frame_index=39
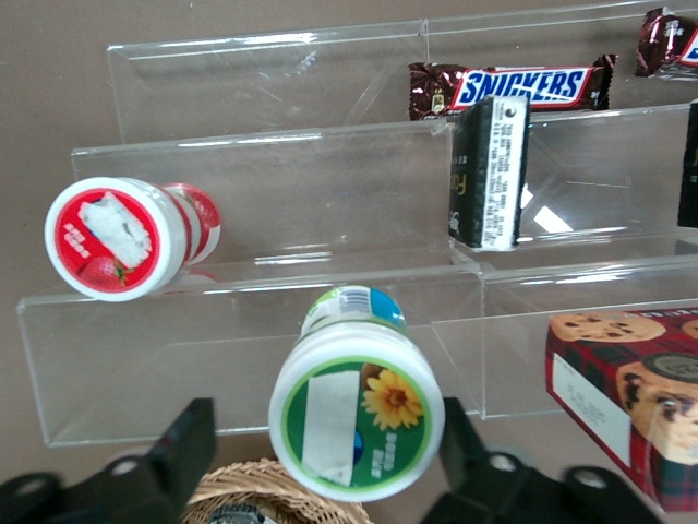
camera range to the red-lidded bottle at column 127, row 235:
0.179 meters.
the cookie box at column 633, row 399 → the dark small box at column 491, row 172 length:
0.113 meters.
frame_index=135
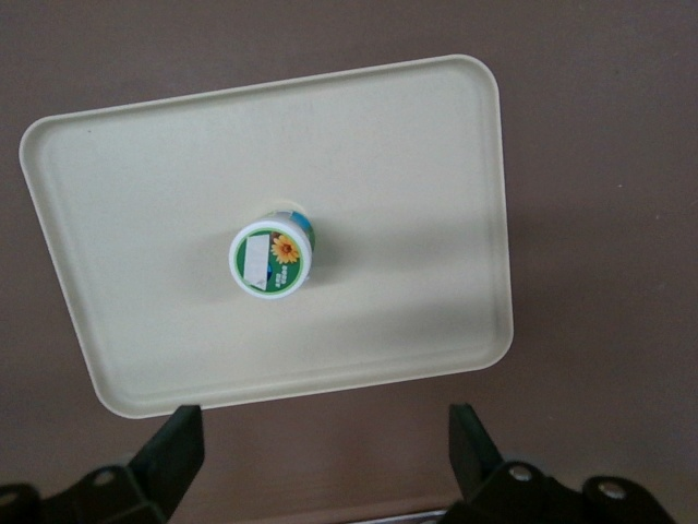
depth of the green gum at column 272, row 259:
0.281 meters.
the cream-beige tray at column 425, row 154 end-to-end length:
0.389 meters.
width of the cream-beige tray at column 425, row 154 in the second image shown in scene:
0.272 meters.
